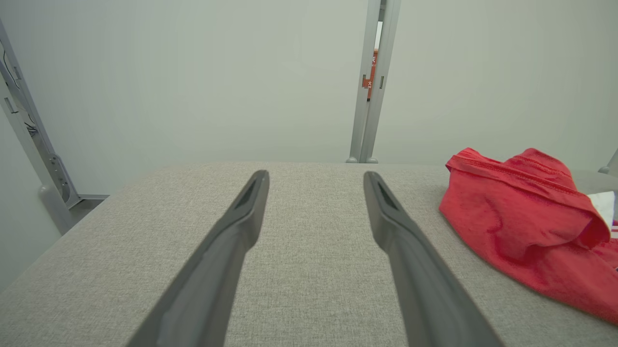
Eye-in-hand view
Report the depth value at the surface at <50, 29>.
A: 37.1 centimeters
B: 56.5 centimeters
B
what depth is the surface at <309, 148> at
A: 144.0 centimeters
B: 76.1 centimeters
B
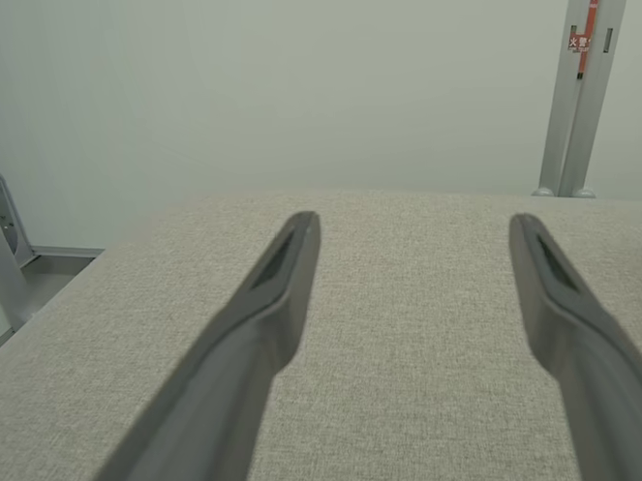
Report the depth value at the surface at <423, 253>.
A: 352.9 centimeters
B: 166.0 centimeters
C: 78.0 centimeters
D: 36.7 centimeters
D
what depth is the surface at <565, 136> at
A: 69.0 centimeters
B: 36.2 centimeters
A
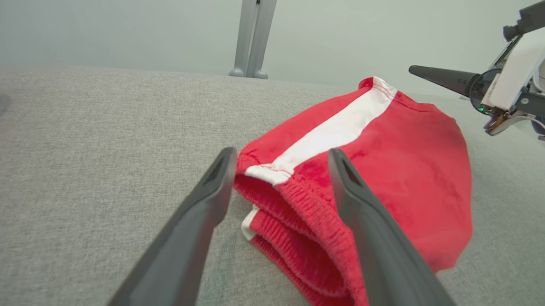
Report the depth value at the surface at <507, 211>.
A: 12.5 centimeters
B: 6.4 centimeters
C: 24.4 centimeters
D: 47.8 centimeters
C
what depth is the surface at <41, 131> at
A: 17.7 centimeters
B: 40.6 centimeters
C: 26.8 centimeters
A
